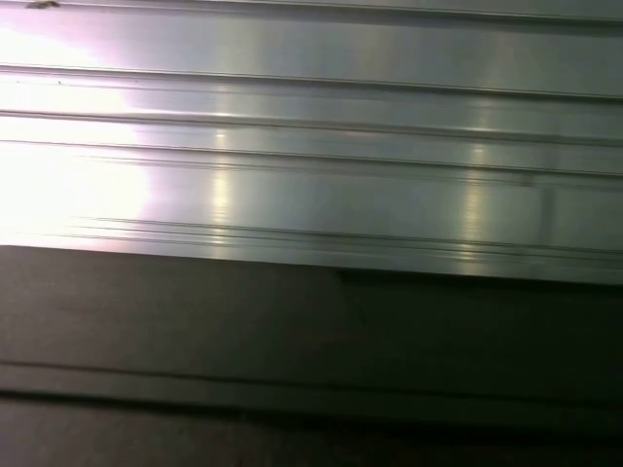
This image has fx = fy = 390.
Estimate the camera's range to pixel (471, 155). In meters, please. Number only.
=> 0.227
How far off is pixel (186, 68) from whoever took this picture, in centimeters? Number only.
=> 22.3
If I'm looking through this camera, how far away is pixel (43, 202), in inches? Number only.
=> 9.7
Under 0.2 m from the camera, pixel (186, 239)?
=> no
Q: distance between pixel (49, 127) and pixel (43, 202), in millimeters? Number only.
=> 48
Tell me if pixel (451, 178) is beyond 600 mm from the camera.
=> no
